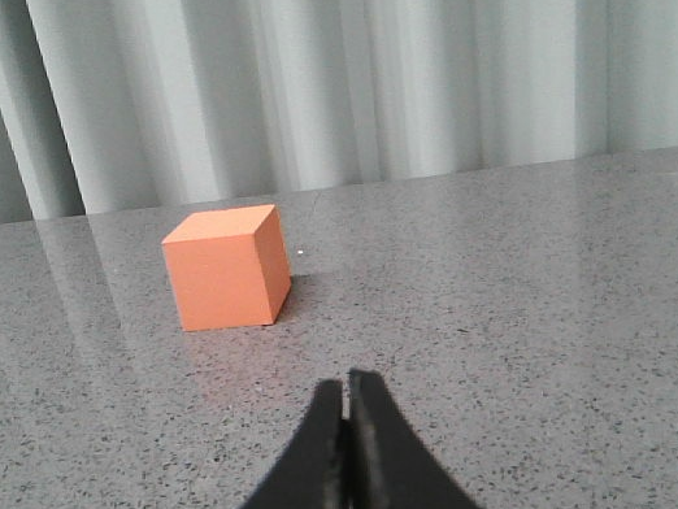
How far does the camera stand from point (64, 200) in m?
0.765

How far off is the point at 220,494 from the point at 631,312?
24.0 cm

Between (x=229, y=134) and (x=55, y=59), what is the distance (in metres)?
0.198

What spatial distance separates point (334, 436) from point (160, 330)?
1.151 feet

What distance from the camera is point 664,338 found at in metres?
0.329

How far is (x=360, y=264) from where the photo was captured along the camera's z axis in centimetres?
48.2

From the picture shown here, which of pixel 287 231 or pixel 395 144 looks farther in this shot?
pixel 395 144

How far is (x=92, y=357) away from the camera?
1.299ft

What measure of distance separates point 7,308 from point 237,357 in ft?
0.771

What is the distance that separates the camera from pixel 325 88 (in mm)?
678

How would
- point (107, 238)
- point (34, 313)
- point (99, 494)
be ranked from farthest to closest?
point (107, 238) → point (34, 313) → point (99, 494)

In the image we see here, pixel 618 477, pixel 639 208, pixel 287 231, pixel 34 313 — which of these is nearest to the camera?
pixel 618 477

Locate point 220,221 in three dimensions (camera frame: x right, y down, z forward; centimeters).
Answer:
(-7.8, -2.2, 42.1)

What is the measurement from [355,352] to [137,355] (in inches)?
5.40

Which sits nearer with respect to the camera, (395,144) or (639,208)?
(639,208)

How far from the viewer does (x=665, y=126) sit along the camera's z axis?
0.680 m

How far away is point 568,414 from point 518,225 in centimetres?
25.4

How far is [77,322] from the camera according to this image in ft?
1.484

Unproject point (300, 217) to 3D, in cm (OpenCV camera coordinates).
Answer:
(-3.7, -3.6, 62.1)

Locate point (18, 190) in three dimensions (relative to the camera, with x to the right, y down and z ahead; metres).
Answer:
(-0.388, -0.078, 0.780)

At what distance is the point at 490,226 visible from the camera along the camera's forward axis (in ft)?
1.702

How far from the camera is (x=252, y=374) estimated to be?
13.82 inches

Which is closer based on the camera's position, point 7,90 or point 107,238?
point 107,238
